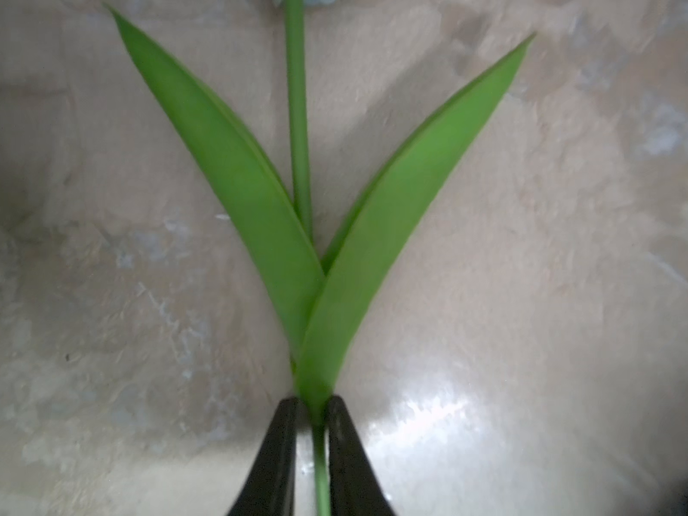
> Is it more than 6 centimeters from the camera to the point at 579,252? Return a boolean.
True
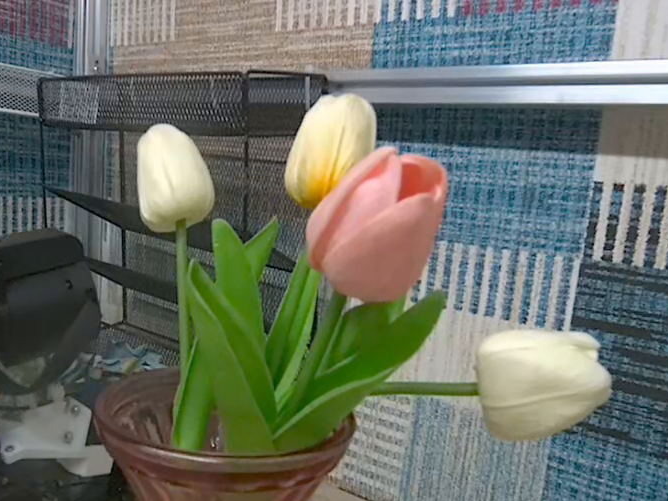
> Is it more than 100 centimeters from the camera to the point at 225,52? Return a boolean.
False
